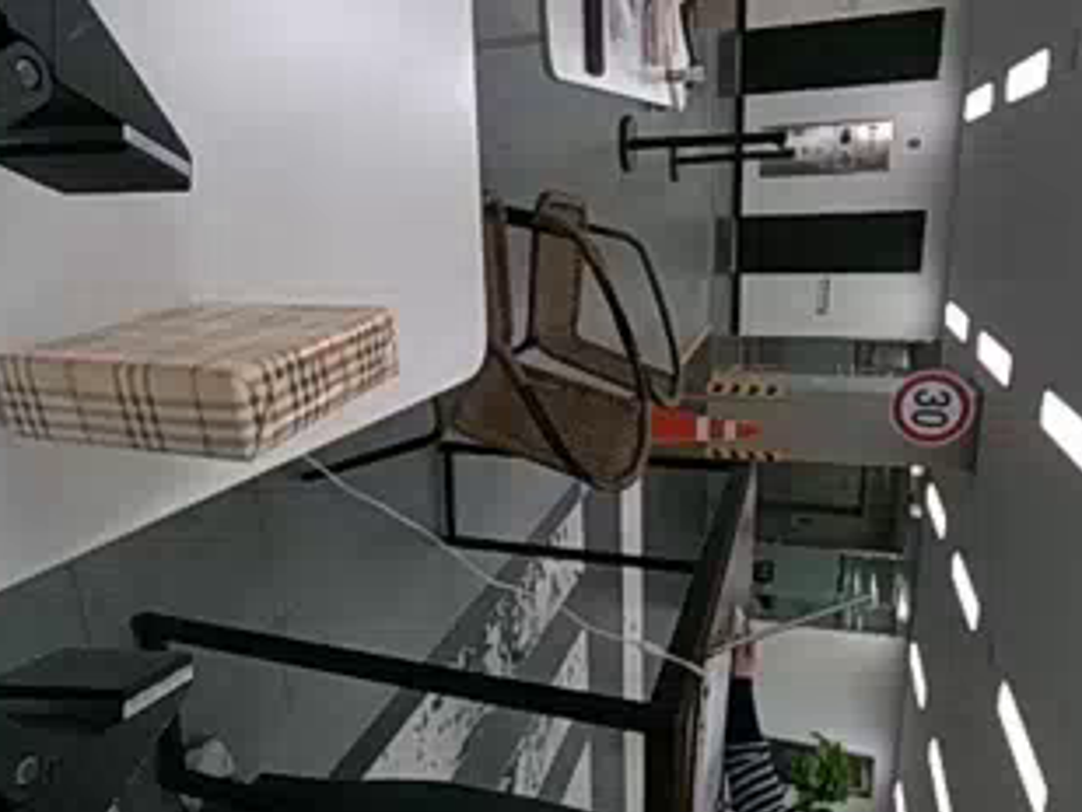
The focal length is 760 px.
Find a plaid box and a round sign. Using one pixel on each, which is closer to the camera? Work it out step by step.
Plaid box: pixel (201, 379), depth ≈ 23.0 cm
Round sign: pixel (936, 407), depth ≈ 439.8 cm
Depths: 23.0 < 439.8
Answer: plaid box
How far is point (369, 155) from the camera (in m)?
0.483
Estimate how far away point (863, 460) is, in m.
7.682
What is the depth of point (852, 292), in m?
9.560
